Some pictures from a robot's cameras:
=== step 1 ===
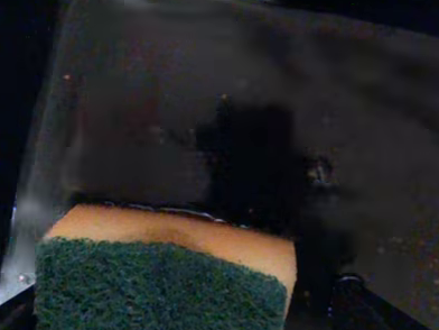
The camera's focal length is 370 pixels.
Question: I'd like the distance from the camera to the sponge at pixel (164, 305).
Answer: 7 cm

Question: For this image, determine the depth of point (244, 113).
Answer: 10 cm

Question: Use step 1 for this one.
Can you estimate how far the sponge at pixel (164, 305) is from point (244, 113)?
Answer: 5 cm

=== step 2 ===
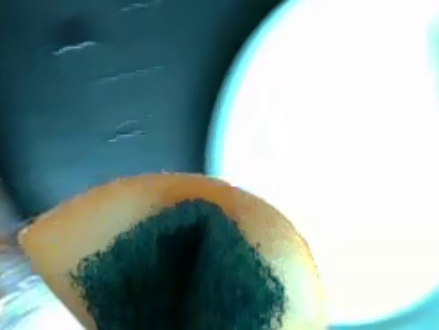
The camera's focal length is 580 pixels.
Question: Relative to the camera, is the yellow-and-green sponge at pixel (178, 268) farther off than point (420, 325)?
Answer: no

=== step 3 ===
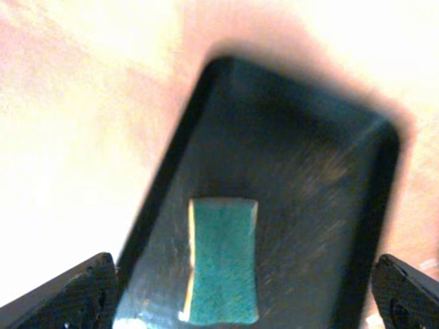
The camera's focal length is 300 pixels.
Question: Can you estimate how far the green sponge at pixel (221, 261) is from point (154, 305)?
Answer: 6 cm

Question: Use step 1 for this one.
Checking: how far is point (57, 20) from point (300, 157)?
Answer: 7 cm

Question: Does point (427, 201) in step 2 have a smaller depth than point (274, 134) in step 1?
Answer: no

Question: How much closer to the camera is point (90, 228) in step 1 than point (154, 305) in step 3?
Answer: 17 cm

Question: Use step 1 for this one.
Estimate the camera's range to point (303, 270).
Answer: 10 cm

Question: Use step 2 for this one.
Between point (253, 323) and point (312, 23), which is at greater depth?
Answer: point (312, 23)

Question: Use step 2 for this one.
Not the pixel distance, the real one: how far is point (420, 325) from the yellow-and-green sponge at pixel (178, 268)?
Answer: 27 cm

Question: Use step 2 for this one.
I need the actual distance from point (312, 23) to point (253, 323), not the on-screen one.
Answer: 22 cm

